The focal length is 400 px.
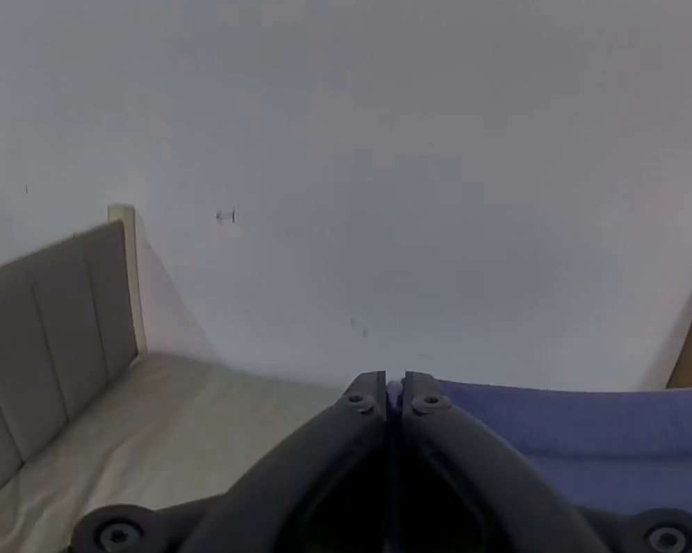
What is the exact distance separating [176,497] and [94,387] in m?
0.36

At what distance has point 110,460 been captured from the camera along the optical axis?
2.094ft

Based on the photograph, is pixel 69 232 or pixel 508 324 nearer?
pixel 508 324

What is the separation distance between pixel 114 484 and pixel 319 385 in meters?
0.54

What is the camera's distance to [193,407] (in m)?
0.84

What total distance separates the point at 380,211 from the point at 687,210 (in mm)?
772

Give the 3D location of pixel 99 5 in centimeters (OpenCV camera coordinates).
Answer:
(-68.6, -66.4, 74.5)

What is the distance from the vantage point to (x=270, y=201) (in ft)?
2.81

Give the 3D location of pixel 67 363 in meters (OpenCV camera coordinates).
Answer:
(-0.586, 0.207, 0.702)

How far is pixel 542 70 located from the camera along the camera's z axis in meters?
0.67

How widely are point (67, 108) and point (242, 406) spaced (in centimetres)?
90.3

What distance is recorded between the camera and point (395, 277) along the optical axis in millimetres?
877

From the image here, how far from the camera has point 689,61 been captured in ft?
1.91

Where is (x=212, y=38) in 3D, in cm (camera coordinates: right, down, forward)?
(-31.8, -51.6, 74.5)

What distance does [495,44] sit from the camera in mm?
666

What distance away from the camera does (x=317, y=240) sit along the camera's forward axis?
2.865 feet

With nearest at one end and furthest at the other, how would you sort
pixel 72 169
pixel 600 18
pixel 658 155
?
pixel 600 18 < pixel 658 155 < pixel 72 169

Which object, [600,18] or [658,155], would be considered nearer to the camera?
[600,18]

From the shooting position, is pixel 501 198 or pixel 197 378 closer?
pixel 501 198

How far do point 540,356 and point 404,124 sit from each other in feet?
2.15

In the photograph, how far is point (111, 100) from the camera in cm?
82.8

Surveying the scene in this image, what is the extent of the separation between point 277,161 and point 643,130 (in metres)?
0.84

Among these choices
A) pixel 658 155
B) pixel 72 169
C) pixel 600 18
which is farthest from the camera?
pixel 72 169
